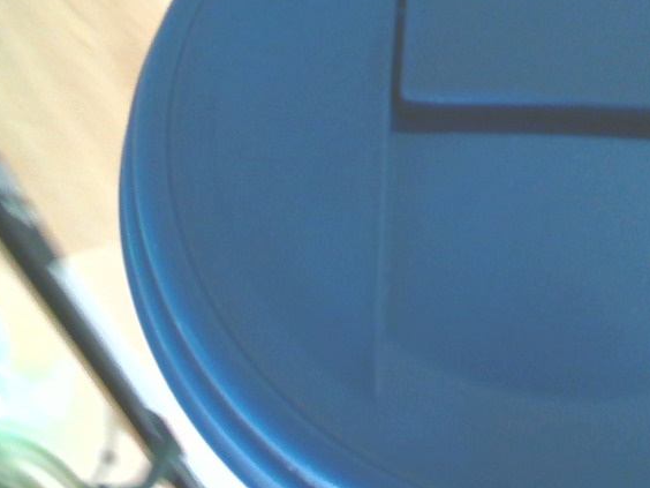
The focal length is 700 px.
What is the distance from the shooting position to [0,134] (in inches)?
17.40

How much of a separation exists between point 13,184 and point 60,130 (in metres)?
0.052

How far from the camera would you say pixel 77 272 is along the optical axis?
1.577 feet

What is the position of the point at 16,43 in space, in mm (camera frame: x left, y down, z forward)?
(180, -117, 413)

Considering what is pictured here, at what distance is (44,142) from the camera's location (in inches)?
17.40

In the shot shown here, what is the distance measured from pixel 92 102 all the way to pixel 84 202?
0.226ft

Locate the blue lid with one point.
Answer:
(416, 261)

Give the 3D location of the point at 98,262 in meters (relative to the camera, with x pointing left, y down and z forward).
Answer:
(0.153, 0.012, 0.476)

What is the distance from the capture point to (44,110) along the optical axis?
0.432 m

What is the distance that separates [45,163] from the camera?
17.65 inches

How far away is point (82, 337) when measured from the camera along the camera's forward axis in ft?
1.652

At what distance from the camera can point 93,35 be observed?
407mm

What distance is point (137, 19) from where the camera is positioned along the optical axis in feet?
1.311

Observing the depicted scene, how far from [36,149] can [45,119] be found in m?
0.022
